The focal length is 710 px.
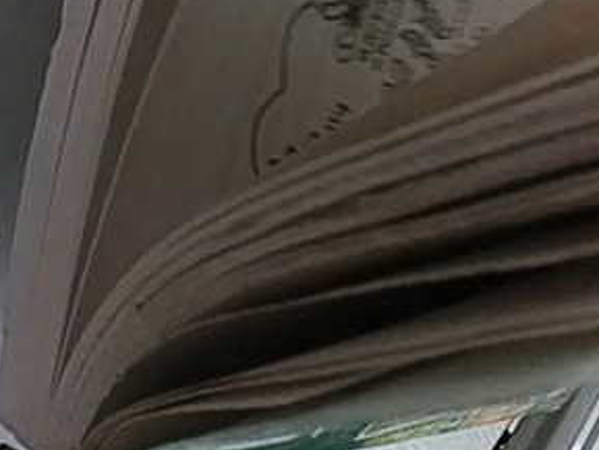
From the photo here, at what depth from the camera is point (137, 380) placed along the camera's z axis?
8.0 cm

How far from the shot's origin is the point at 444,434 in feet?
0.742

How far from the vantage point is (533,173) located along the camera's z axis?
0.164ft

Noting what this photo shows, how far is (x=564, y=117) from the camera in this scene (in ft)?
0.157
